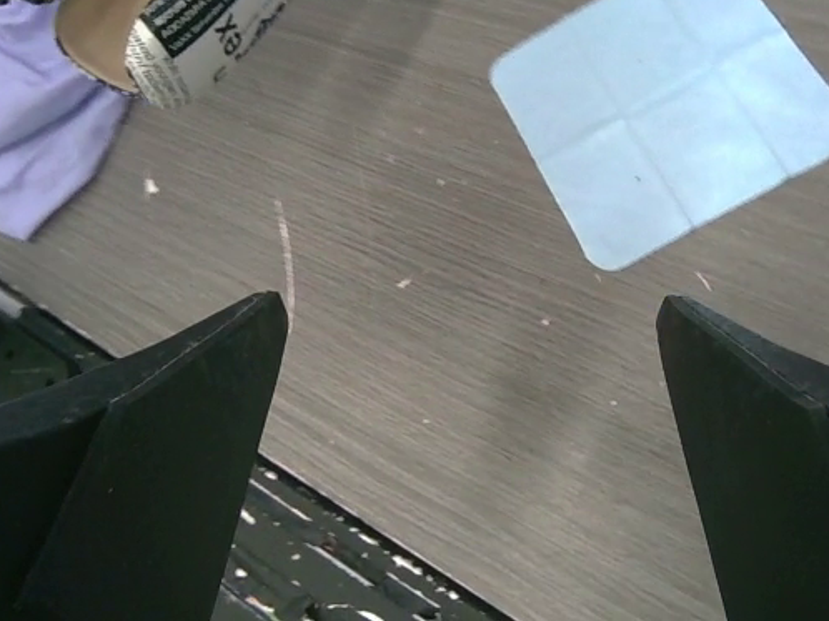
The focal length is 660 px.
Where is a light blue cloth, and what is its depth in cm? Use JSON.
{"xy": [666, 104], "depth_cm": 32.9}
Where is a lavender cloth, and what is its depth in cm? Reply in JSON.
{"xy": [39, 124], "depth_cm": 42.0}
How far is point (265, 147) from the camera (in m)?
0.395
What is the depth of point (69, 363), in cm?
39.5
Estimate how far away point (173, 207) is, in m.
0.405
